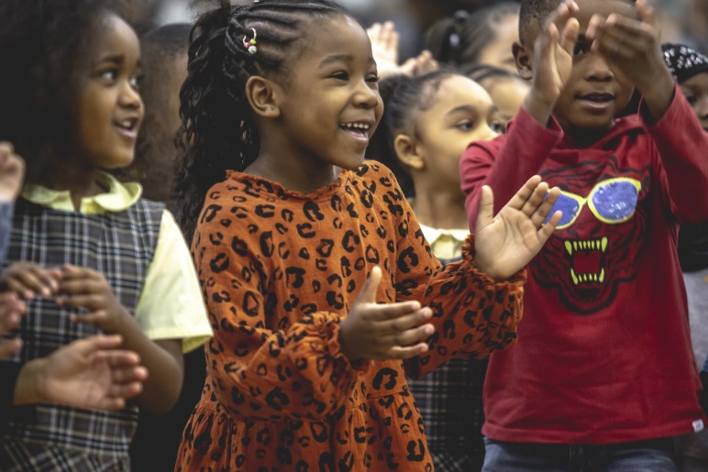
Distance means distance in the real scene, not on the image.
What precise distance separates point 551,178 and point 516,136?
0.51m

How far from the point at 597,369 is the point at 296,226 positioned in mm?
1022

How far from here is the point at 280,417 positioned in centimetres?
495

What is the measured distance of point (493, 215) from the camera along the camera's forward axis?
5.95m

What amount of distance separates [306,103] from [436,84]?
8.14 feet

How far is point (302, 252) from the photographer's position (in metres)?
5.29

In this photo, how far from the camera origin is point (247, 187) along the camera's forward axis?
18.0 ft

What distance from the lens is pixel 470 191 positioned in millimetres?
6432

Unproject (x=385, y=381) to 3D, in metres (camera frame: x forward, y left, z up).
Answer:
(5.48, -0.07, -0.32)

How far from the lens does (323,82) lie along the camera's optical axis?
5.52 m

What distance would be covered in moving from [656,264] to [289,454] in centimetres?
135

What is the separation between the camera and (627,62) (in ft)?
17.9

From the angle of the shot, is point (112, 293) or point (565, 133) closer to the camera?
point (112, 293)

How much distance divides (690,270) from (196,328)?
104 inches

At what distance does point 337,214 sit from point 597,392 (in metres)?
0.92

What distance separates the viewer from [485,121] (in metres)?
7.88

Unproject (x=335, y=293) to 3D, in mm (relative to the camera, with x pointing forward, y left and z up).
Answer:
(5296, 40, -124)

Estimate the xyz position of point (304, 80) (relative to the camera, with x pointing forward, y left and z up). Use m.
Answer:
(5.54, 0.11, 0.35)

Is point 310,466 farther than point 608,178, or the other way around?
point 608,178

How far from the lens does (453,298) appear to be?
5.56m
